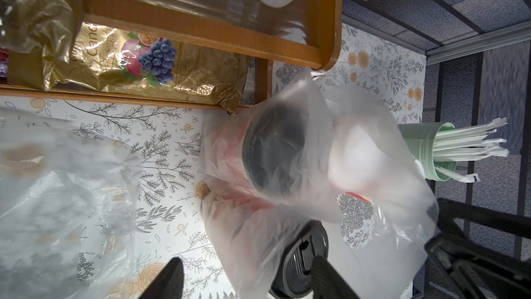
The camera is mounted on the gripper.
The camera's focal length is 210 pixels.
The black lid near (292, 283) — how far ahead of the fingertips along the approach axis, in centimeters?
6.0
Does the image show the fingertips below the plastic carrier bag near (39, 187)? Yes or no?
yes
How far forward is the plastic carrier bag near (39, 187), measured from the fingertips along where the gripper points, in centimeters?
14.2
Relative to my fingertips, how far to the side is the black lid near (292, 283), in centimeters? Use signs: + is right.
4.5
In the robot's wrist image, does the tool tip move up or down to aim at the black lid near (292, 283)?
down
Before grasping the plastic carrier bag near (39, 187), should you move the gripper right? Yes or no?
no
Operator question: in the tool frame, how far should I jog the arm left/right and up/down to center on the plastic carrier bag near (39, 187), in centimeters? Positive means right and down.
-24.7, 6.7
